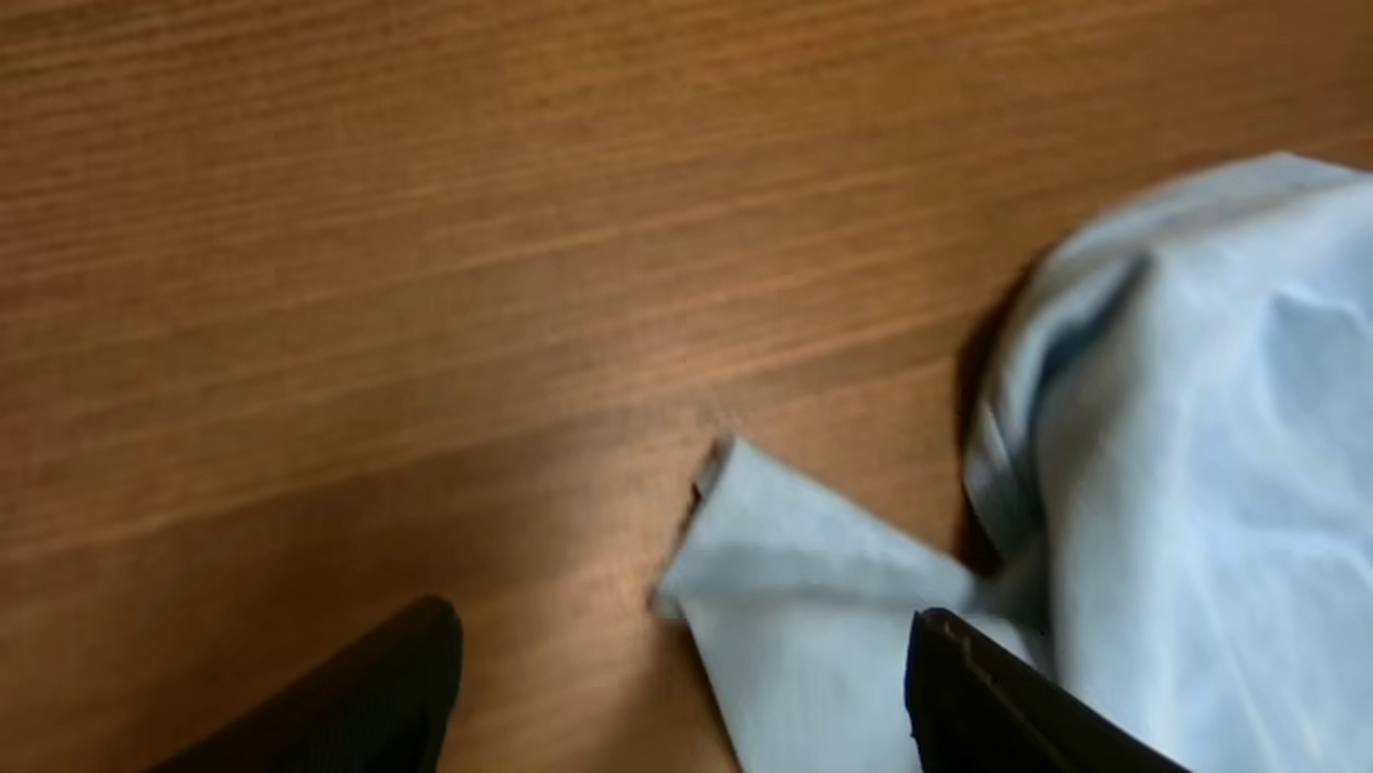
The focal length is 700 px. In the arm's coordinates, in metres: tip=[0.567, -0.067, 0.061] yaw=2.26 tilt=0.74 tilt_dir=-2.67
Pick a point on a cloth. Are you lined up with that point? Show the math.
Cloth: at (1170, 449)
Where the gripper would land if it went straight down: (625, 609)
Error right in the image ≈ 0.113 m
Error up in the image ≈ 0.035 m
Image right, in the arm's axes = (cos(yaw), sin(yaw)) = (cos(2.26), sin(2.26)) = (-0.636, 0.772)
Image up, in the arm's axes = (-sin(yaw), cos(yaw)) = (-0.772, -0.636)
Move = error right · image right + error up · image up = 0.113 · (-0.636, 0.772) + 0.035 · (-0.772, -0.636) = (-0.099, 0.065) m
Target = tip + move = (0.567, -0.067) + (-0.099, 0.065) = (0.468, -0.002) m
Length of the move = √((-0.099)² + 0.065²) = 0.118 m
Lined up (within 0.02 m)? 0.118 ≥ 0.02, so no
